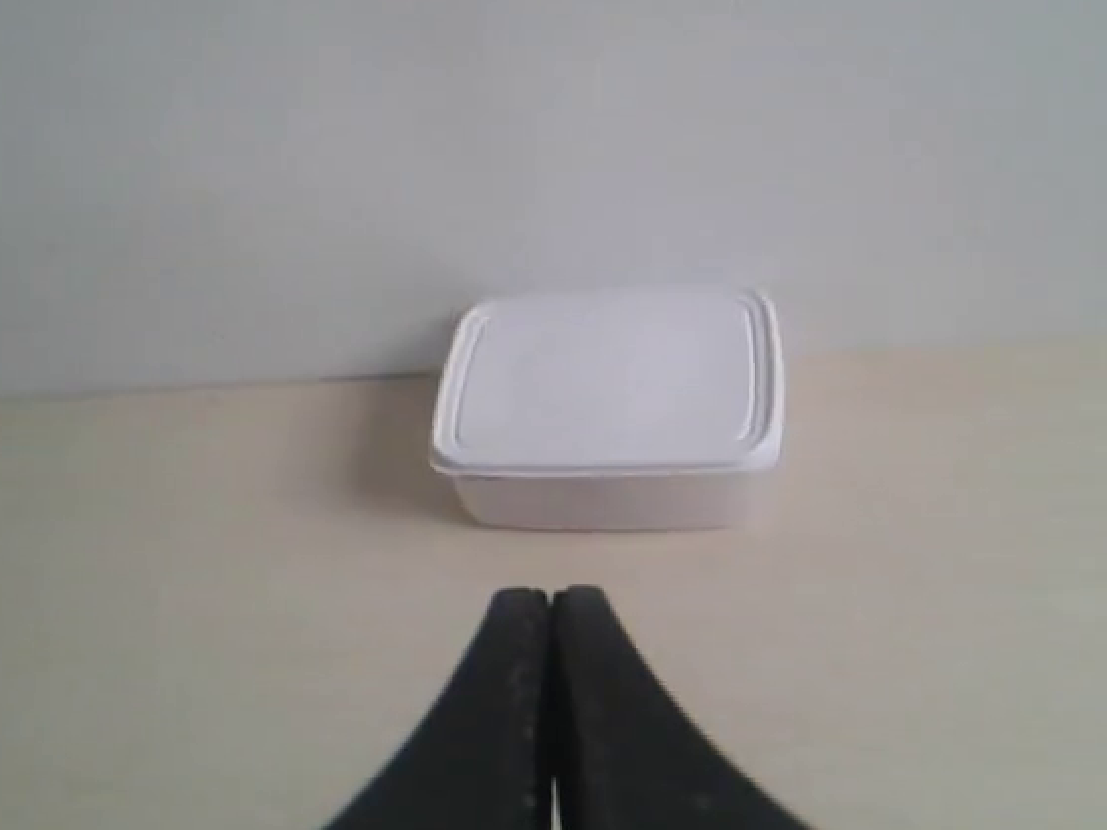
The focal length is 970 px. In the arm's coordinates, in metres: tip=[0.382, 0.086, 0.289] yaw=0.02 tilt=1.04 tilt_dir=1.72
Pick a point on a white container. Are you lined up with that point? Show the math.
White container: pixel (622, 411)
Where the gripper would land if lowered vertically: below the image
Error right in the image ≈ -0.011 m
Error up in the image ≈ 0.241 m
Image right, in the arm's axes = (cos(yaw), sin(yaw)) = (cos(0.02), sin(0.02)) = (1.000, 0.020)
Image up, in the arm's axes = (-sin(yaw), cos(yaw)) = (-0.020, 1.000)
Move = error right × image right + error up × image up = -0.011 × (1.000, 0.020) + 0.241 × (-0.020, 1.000) = (-0.016, 0.241) m
Goal = tip + move = (0.382, 0.086) + (-0.016, 0.241) = (0.366, 0.327) m
Length of the move = √((-0.016)² + 0.241²) = 0.242 m
Lined up (within 0.02 m)? 0.242 ≥ 0.02, so no
